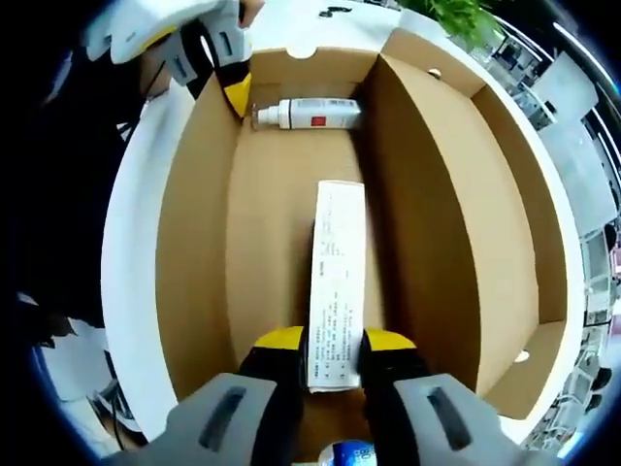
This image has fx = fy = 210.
The distance from the camera to the long white carton is 0.105 meters.
The estimated width of the long white carton is 0.028 meters.
The shoe box appears at a camera distance of 0.115 meters.
